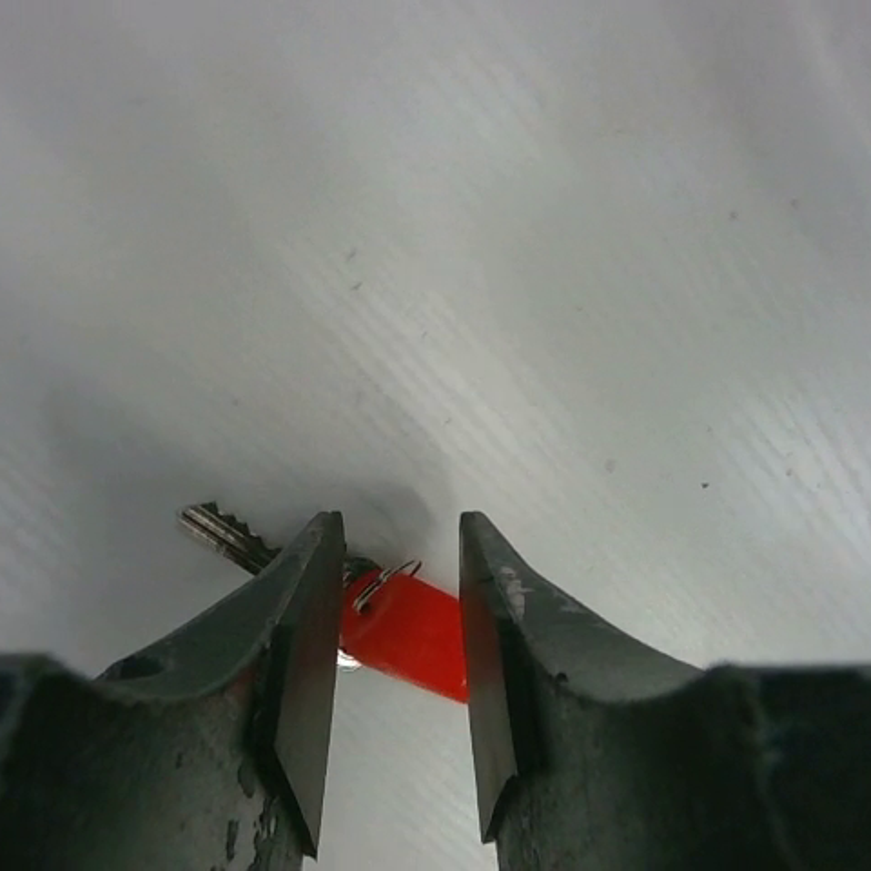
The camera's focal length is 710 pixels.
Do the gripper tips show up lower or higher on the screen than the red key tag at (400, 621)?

higher

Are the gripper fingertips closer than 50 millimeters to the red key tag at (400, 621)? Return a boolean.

true

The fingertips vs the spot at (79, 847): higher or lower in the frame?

higher

